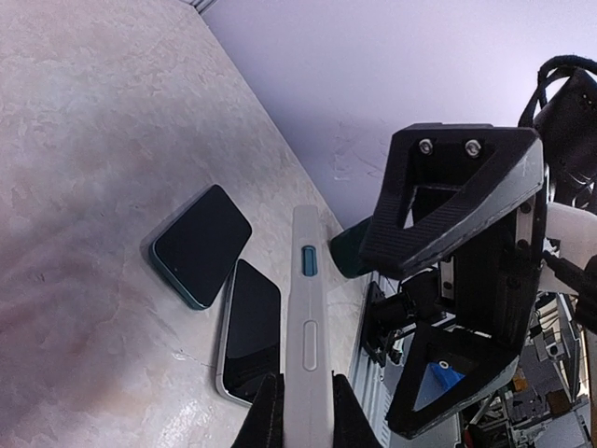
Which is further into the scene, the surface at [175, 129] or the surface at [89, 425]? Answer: surface at [175, 129]
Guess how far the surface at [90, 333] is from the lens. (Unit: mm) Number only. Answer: 170
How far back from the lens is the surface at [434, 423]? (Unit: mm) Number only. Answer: 122
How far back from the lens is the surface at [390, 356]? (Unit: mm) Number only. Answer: 551
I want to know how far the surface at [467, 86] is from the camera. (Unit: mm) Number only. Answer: 580
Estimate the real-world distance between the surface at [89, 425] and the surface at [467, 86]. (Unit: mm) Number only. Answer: 759
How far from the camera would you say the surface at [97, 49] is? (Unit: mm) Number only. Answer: 284
